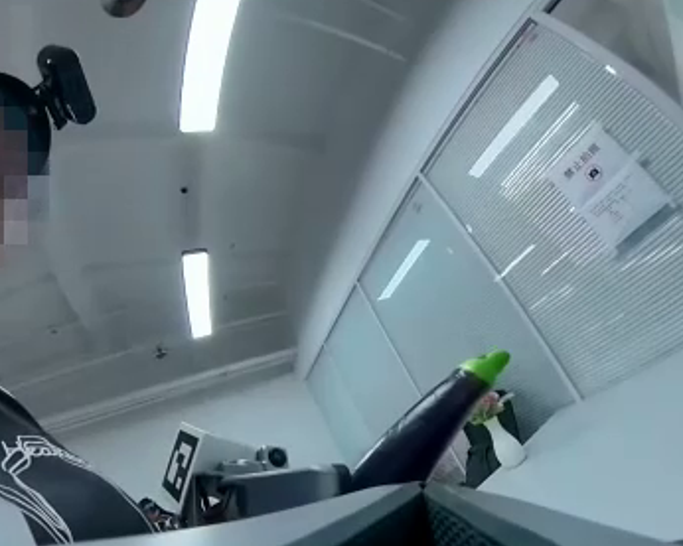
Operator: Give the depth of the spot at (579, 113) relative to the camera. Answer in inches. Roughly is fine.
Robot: 41 inches
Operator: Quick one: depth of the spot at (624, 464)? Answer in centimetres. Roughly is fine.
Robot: 36 centimetres
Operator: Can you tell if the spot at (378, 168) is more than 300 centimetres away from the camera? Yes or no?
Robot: no
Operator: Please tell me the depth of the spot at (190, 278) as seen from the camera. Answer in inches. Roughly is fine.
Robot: 103 inches
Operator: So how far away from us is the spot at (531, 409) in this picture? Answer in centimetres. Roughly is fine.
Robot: 130 centimetres
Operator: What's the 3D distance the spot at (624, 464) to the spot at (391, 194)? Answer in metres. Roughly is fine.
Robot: 2.10 metres
